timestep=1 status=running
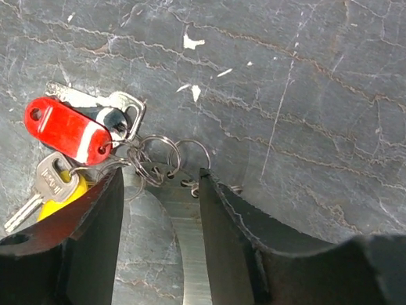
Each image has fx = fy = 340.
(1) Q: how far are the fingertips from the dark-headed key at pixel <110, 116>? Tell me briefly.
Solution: Close to 4.1 centimeters.
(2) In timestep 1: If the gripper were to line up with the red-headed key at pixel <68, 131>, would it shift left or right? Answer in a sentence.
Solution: I'm going with left.
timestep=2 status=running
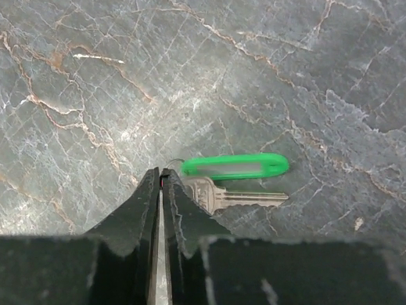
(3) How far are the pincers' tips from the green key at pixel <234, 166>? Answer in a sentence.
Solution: Distance is 3.7 centimeters.
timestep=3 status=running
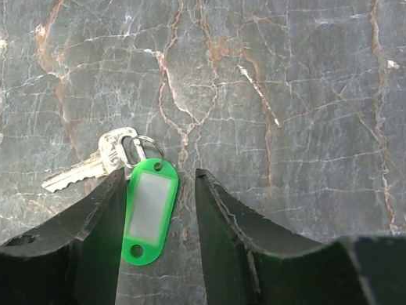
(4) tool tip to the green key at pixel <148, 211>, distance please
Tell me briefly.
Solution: Around 1.7 centimeters to the green key at pixel <148, 211>.
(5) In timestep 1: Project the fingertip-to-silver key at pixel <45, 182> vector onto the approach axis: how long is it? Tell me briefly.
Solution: Approximately 1.1 centimeters.
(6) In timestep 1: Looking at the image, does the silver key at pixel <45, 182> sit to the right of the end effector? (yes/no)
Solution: no
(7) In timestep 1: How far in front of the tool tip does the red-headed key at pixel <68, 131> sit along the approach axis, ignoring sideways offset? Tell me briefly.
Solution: About 2.7 centimeters, forward only.
